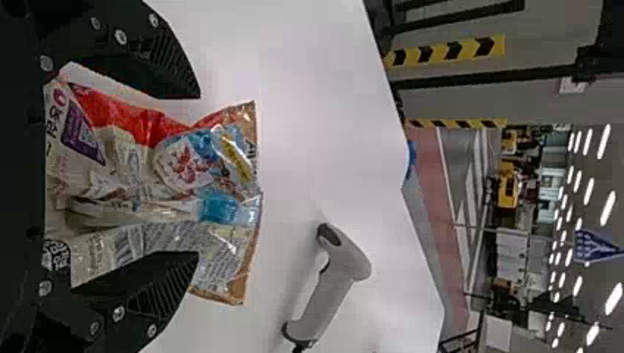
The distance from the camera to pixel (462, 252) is 224.2 inches.
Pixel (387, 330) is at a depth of 30.7 inches.
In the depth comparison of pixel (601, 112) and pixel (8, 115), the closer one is pixel (8, 115).
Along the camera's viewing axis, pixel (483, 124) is 96.5 inches out.
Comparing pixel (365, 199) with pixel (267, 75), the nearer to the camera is pixel (267, 75).
